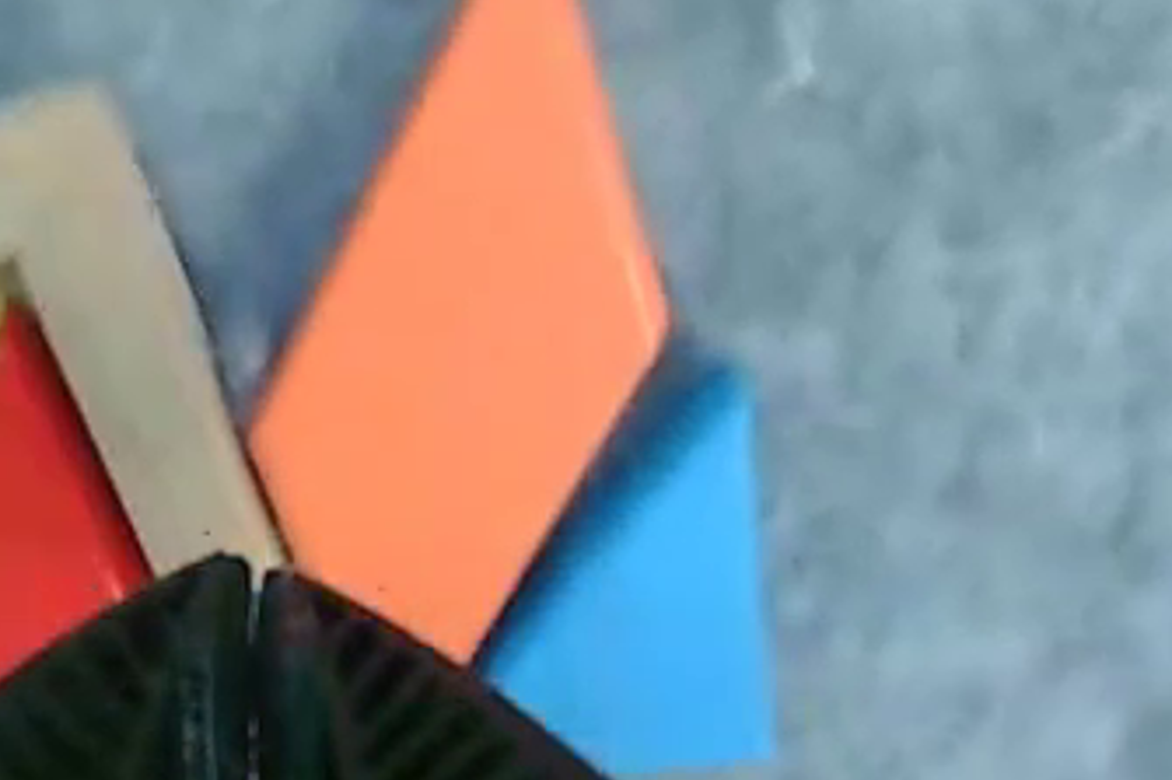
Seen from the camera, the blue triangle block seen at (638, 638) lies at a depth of 131 mm.
